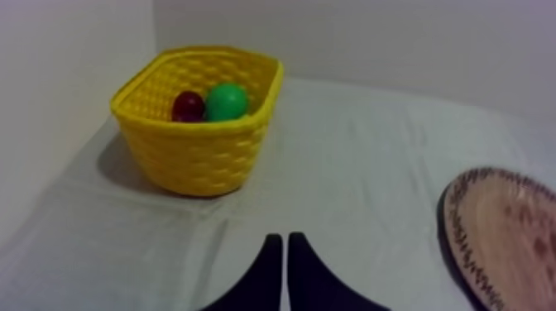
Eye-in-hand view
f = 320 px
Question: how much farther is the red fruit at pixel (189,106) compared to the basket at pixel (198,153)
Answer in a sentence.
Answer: The gap is 149 mm.

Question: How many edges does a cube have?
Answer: Twelve edges

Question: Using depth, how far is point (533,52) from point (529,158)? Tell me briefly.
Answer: approx 268 mm

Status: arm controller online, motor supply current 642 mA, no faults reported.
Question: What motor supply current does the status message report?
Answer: The reported motor supply current is 642 mA.

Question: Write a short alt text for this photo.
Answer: A robot gripper faces a white surface with a yellow basket of round items on the left and a round brown object on the right.

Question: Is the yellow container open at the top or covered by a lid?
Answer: It is open at the top, with no lid on it.

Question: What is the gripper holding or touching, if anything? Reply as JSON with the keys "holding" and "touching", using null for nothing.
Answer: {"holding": null, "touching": null}

